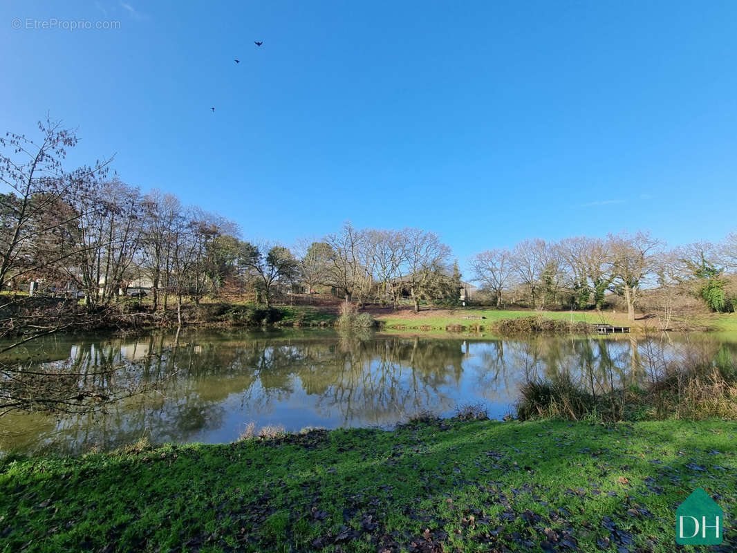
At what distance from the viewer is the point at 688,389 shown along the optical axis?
7.04 meters

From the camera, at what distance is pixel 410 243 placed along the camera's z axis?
4103 centimetres

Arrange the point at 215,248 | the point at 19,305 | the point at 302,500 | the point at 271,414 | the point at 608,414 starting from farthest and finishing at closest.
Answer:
the point at 215,248 → the point at 271,414 → the point at 608,414 → the point at 19,305 → the point at 302,500

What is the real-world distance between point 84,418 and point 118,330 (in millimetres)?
4026

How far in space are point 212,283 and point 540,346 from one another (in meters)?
32.2

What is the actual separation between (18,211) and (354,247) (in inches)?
1445

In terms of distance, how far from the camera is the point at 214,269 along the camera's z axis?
3419 cm

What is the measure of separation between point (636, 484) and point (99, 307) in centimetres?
809

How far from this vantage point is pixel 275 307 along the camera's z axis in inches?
1446

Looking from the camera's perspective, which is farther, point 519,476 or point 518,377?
point 518,377

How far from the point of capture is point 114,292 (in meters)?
6.25

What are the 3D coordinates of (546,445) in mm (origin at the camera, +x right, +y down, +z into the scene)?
(3048, 2894, 5355)

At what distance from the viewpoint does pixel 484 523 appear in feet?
10.6

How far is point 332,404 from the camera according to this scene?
31.9 feet

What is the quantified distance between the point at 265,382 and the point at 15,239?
9.11 meters

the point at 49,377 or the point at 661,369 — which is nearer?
the point at 49,377

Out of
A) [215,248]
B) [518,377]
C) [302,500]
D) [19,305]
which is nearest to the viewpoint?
[302,500]

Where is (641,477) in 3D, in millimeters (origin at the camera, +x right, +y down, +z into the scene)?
(3467, 2547, 3967)

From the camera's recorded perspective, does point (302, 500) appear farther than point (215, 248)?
No

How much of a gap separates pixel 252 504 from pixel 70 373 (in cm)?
335

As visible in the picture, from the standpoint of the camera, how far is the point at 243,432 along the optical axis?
7270 mm

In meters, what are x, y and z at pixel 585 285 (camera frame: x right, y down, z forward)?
(26.76, 1.15, 38.62)

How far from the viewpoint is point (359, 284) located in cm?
4053
